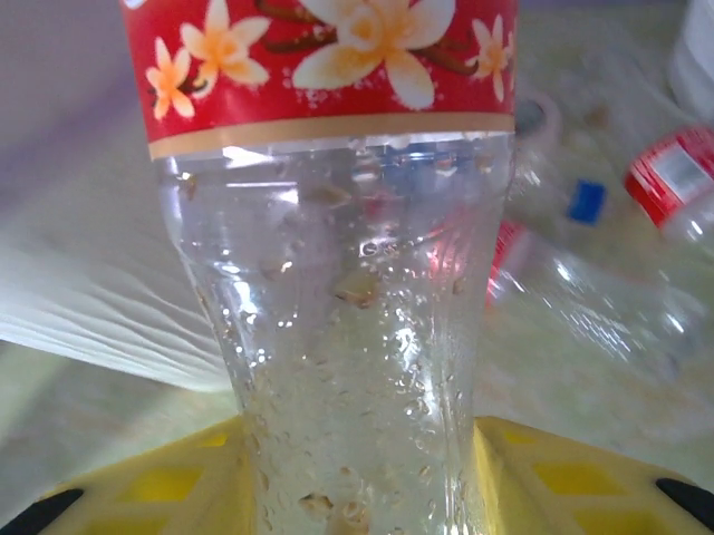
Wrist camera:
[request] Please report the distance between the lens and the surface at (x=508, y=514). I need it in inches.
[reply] 2.6 inches
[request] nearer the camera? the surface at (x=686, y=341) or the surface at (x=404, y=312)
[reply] the surface at (x=404, y=312)
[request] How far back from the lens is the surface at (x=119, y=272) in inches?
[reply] 8.1 inches
